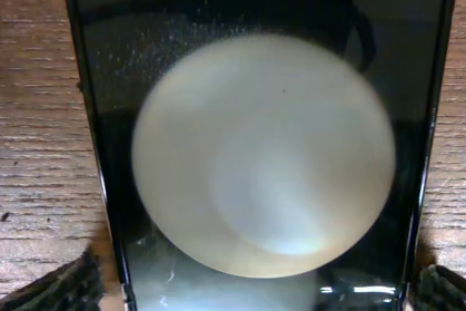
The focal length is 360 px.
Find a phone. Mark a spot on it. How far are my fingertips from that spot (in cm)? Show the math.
Where the fingertips would meet: pixel (262, 282), depth ≈ 9.5 cm
Phone: pixel (158, 3), depth ≈ 7.2 cm
Forward = object depth - fingertip depth = 7.2 - 9.5 = -2.3 cm
Right of the fingertips ≈ -2.1 cm
Down from the fingertips ≈ -6.4 cm
Distance = √(forward² + right² + down²) = √((-2.3)² + (-2.1)² + (-6.4)²) = 7.1 cm
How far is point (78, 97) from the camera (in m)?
0.08
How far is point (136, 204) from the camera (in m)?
0.09
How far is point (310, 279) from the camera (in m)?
0.09
